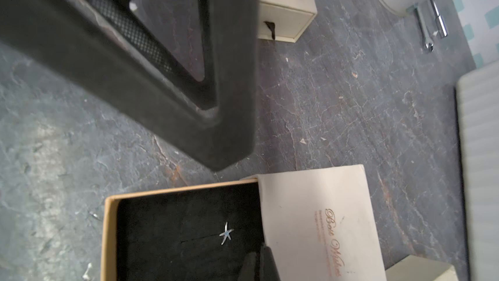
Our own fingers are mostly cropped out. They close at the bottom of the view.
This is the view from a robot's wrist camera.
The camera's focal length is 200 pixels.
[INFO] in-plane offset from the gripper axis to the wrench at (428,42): Right by 26.2 cm and up by 10.0 cm.
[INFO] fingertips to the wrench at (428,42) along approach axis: 28.0 cm.
